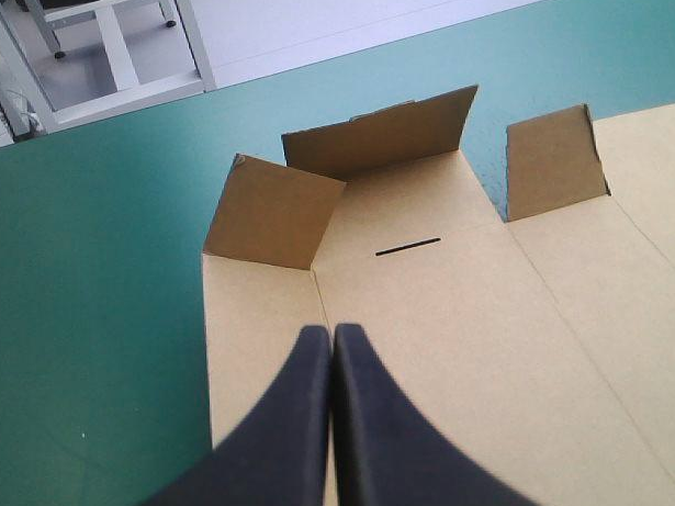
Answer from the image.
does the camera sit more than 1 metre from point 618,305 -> no
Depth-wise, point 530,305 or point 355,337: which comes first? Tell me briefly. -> In the depth comparison of point 530,305 and point 355,337, the closer one is point 355,337.
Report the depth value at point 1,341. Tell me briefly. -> Measured from the camera, point 1,341 is 0.459 metres away.
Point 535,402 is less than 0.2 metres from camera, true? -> no
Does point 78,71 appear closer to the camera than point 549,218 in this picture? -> no
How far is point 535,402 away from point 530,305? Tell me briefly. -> Between point 535,402 and point 530,305, the distance is 0.078 metres.
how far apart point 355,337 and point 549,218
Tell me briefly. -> From point 355,337 to point 549,218 it is 0.404 metres.
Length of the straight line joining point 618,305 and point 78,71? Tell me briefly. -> A straight line from point 618,305 to point 78,71 would be 2.163 metres long.
